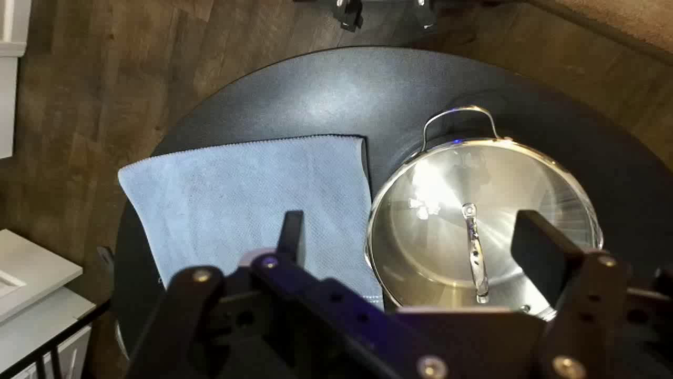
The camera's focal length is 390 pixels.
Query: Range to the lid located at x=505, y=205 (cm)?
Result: Around 52.9 centimetres.
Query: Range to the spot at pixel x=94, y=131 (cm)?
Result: Around 164.0 centimetres.
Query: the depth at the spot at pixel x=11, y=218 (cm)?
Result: Around 193.3 centimetres.
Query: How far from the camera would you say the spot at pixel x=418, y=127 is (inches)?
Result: Around 20.7 inches.
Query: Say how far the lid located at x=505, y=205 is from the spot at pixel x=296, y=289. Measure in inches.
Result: Around 19.4 inches.
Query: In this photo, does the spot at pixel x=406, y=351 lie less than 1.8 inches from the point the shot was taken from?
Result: No.
